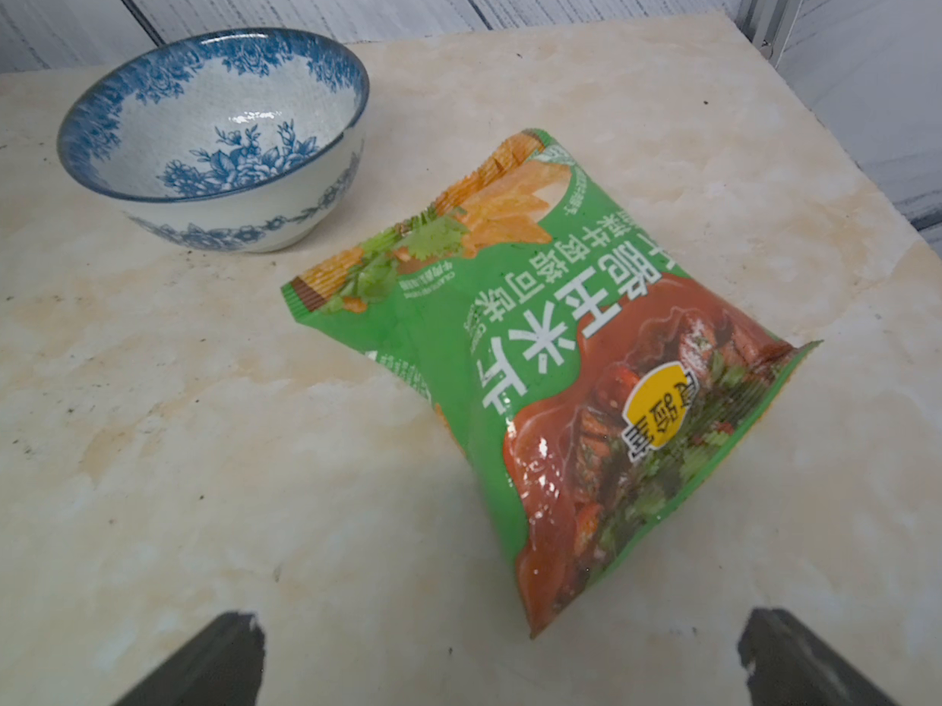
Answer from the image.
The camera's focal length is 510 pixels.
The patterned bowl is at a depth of 10 inches.
